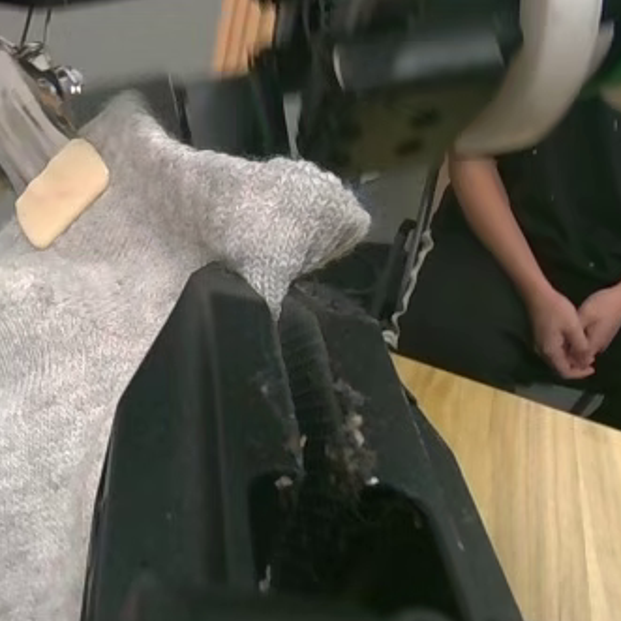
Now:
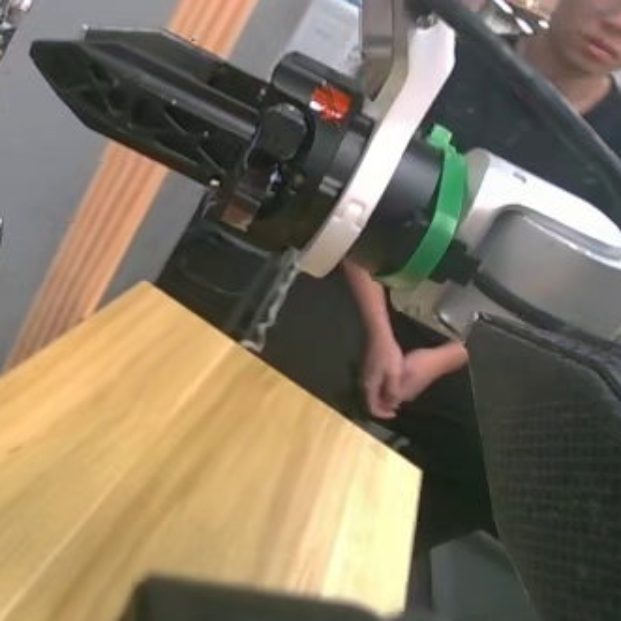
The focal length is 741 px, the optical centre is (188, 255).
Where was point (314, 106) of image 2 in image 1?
moved
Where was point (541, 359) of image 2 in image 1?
on the gripper
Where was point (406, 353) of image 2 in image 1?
[579, 302]
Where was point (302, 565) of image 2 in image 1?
[557, 605]
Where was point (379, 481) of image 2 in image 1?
[611, 470]
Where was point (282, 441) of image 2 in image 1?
[480, 455]
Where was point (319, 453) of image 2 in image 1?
[528, 456]
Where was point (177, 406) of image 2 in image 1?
hidden
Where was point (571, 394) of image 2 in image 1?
on the gripper
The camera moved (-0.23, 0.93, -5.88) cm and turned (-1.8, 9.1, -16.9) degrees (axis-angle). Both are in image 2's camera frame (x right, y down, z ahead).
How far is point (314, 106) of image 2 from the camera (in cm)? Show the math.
In image 1: it moved, so can't triangulate
Depth by eye ≈ 21.6 cm
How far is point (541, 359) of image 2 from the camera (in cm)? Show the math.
In image 1: it moves with the camera, so can't triangulate
Depth by eye ≈ 8.7 cm
